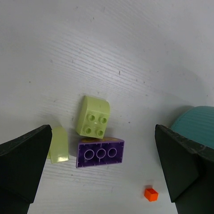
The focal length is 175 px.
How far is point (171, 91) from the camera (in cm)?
28.3
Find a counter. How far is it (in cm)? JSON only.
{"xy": [99, 44], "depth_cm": 21.8}
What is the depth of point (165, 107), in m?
0.283
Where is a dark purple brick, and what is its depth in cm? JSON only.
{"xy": [99, 154], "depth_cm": 22.5}
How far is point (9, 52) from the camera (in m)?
0.178
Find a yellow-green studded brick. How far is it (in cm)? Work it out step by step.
Pixel: (94, 117)
Edges: (88, 137), (97, 98)
Size in the image = √((97 − 88)² + (137 − 98)²) = 40 px
True size ≈ 5.0 cm
Depth = focal length × true size ÷ size in the image = 175 × 5.0 ÷ 40 = 21.9 cm
